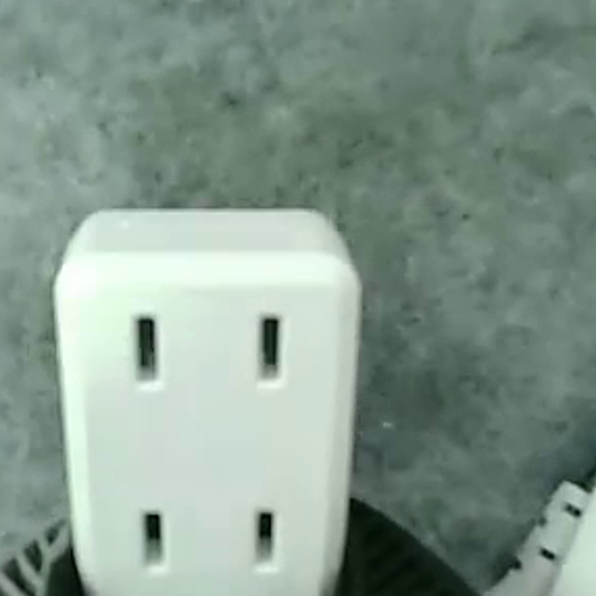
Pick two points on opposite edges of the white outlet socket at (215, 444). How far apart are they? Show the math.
Actual span ≈ 3.1 cm
Edges: (65, 444), (351, 444)
Apparent span = 351 − 65 = 286 px
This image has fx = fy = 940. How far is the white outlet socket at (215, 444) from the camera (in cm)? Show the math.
Depth = focal length × actual span ÷ apparent span = 940 × 3.1 ÷ 286 = 10.2 cm
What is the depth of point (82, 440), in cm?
10.1
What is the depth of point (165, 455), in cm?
10.1
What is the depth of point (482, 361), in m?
0.134
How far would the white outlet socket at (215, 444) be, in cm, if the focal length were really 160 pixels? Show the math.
Depth = focal length × actual span ÷ apparent span = 160 × 3.1 ÷ 286 = 1.7 cm
